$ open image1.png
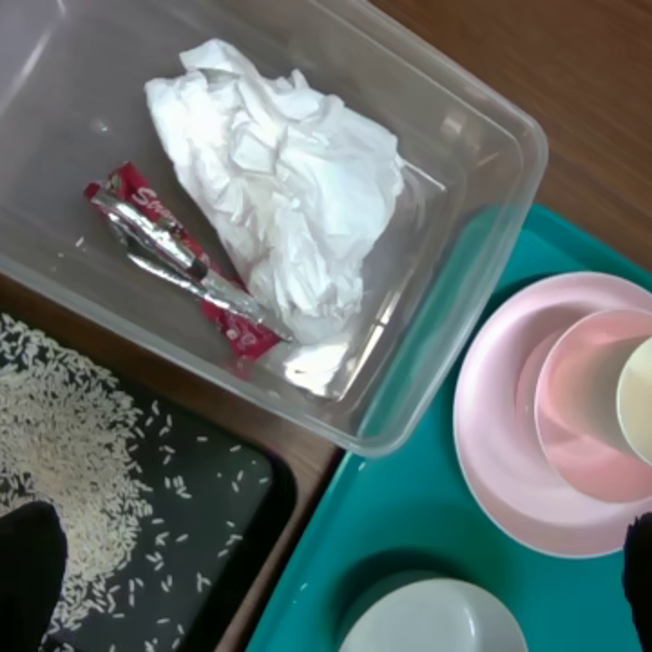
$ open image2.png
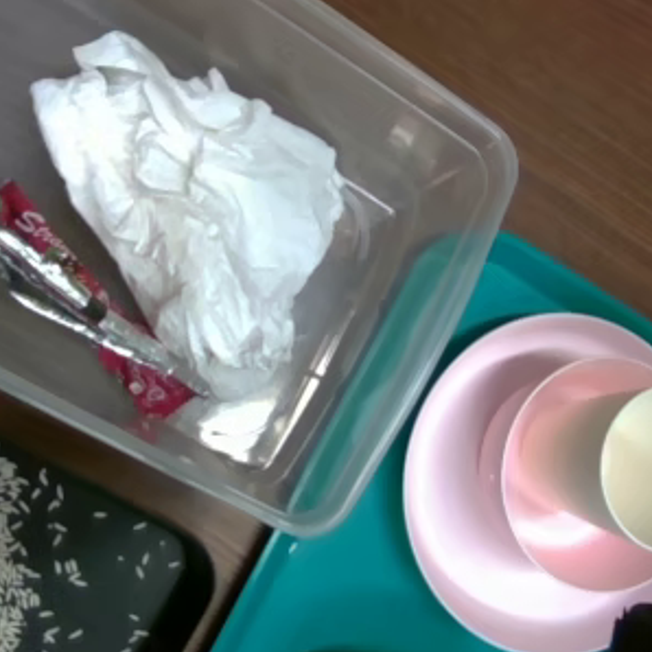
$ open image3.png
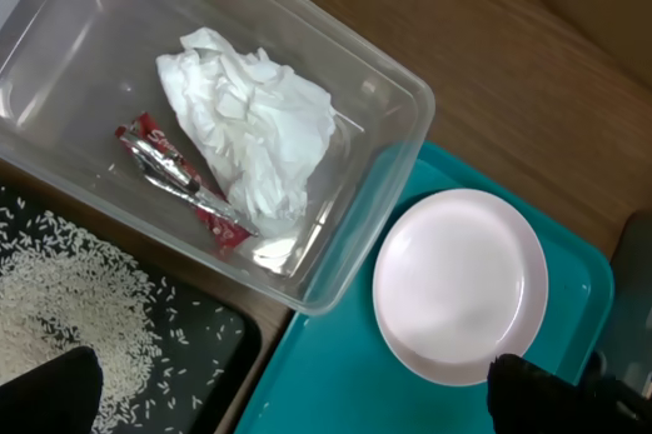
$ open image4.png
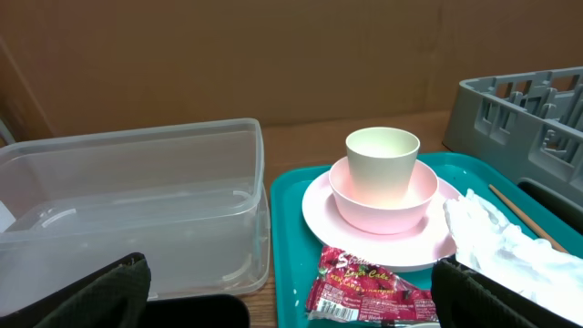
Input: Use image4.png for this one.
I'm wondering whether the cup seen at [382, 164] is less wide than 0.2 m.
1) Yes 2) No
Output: 1
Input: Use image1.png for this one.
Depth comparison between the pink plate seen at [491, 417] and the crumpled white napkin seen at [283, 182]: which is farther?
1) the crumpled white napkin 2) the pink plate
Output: 2
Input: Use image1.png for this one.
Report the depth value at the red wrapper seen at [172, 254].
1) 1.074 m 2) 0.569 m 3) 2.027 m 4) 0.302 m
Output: 4
